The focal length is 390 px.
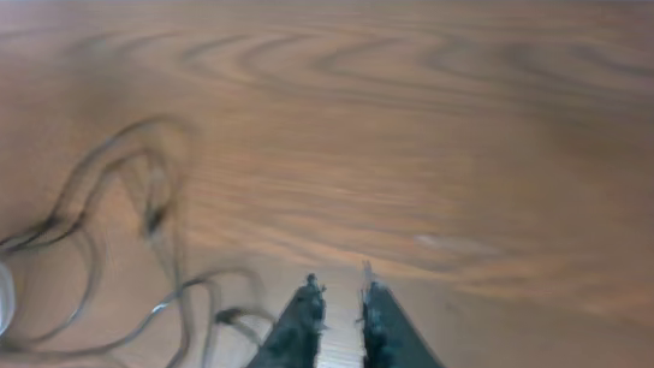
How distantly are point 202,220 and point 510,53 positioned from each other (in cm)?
41.5

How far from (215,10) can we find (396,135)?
328 mm

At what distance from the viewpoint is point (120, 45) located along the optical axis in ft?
1.915

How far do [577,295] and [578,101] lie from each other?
20.3 centimetres

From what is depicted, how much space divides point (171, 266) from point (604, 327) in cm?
46.1

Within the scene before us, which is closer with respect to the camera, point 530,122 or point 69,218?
point 530,122

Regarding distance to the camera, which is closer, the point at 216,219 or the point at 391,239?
the point at 391,239

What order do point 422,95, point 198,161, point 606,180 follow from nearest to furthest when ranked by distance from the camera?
point 606,180 → point 422,95 → point 198,161

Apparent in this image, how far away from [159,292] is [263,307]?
0.440 ft

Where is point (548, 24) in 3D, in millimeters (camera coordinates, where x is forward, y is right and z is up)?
(442, 258, 185)

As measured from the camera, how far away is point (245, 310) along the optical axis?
0.439 metres

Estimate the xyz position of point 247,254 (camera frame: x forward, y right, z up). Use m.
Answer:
(0.455, -0.092, -0.081)

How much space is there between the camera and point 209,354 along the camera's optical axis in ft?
1.428

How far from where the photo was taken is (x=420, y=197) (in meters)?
0.426

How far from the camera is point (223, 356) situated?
0.432 meters

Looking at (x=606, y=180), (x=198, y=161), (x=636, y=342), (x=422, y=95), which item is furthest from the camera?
(x=198, y=161)

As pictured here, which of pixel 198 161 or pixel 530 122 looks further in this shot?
pixel 198 161

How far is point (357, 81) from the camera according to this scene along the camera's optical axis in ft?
1.572

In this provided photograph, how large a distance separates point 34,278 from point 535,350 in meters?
0.599

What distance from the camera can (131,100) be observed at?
552 millimetres

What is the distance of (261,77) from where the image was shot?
20.18 inches

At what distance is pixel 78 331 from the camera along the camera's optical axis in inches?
18.85

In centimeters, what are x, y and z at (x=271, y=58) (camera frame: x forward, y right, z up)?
(51.7, -7.4, 16.7)
